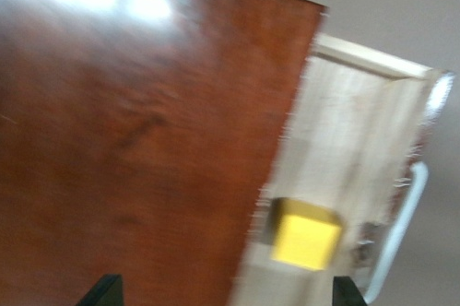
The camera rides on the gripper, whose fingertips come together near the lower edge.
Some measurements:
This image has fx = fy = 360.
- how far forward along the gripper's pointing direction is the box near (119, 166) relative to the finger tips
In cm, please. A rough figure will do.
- 13 cm
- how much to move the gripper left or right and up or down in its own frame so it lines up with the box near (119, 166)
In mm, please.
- 96 mm left and 46 mm up
